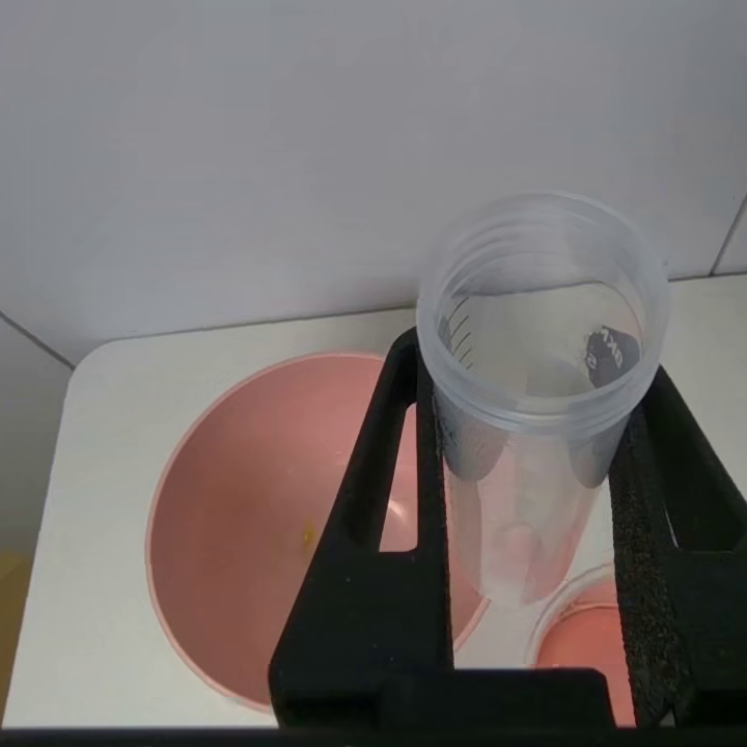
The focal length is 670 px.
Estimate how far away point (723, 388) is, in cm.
36.8
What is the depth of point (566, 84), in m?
0.262
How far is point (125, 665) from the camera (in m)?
0.330
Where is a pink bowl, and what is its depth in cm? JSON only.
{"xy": [254, 470], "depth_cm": 32.9}
